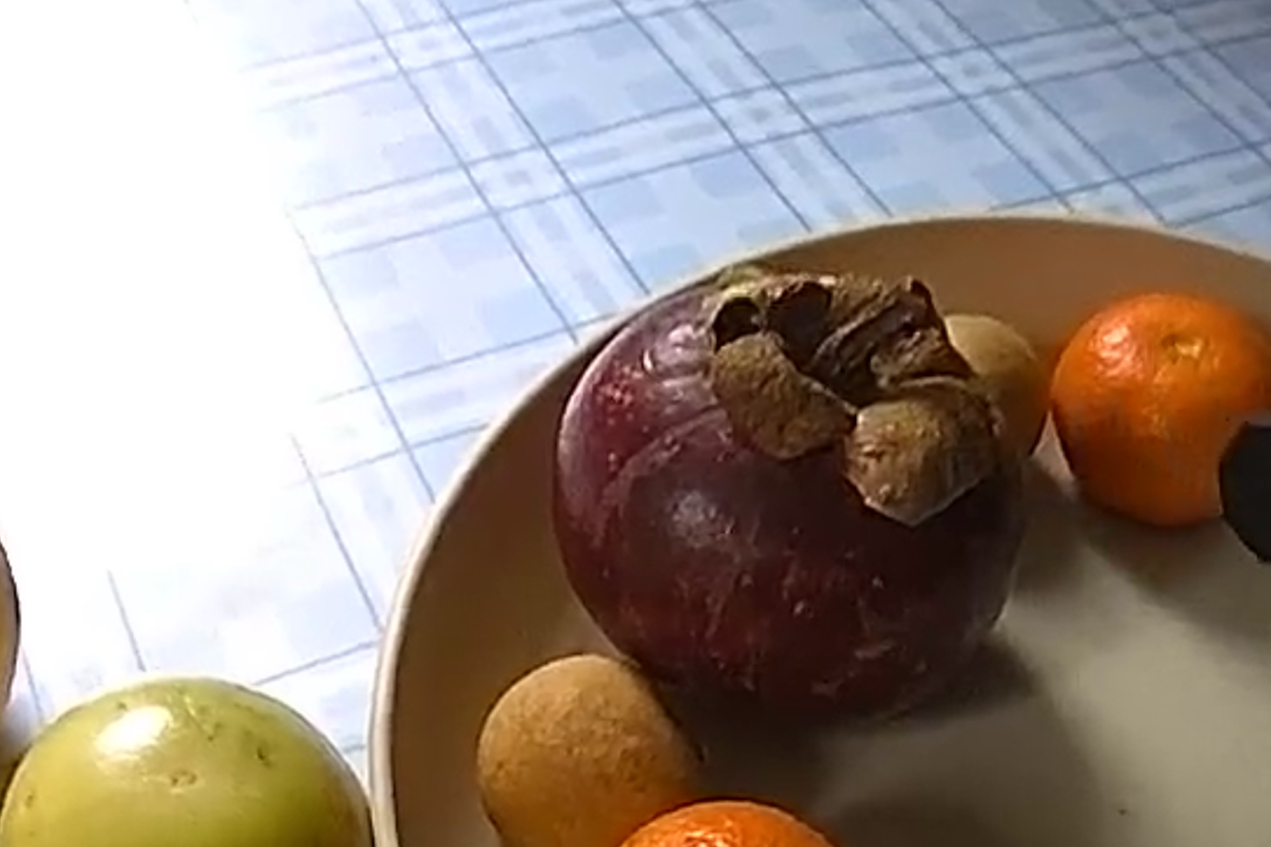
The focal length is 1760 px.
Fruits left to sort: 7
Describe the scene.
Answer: A pale plate holds a dark purple mangosteen, small orange citrus fruits and round tan fruits. A green fruit sits beside the plate on a blue and white checked tablecloth. Bright light washes out the left side.
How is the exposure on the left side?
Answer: Overexposed, washed out to white
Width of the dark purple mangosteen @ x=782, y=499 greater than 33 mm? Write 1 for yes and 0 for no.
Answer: 1
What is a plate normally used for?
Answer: It is normally used for holding or serving food.
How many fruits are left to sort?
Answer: There are 7 fruits left to sort.
